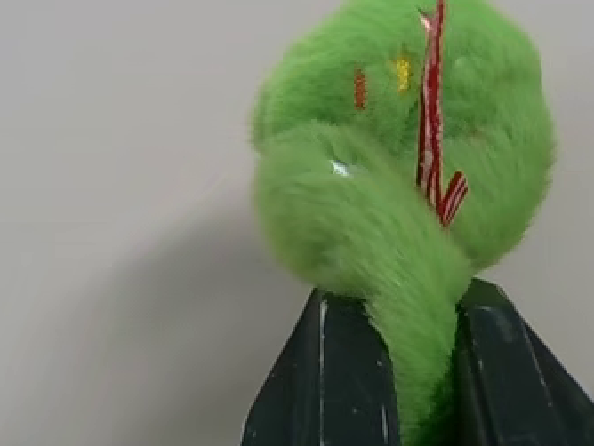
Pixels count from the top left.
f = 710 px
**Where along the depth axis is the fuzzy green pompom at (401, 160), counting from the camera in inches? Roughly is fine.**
4 inches.

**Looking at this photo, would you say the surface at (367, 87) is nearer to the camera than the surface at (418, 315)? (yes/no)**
No.

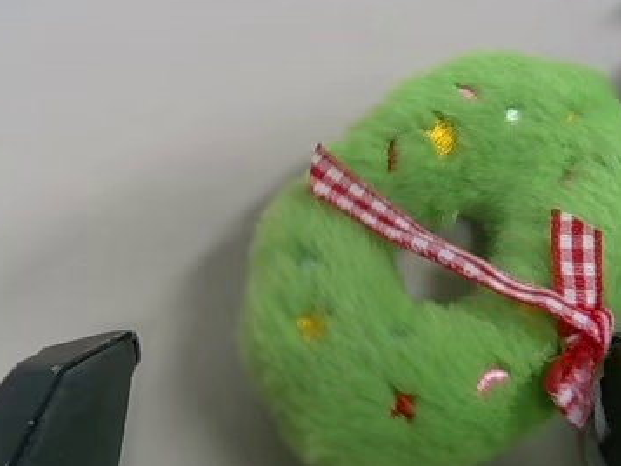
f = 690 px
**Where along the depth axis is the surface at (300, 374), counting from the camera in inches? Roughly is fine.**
4 inches.

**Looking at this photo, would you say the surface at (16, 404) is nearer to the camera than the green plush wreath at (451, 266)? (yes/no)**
Yes.

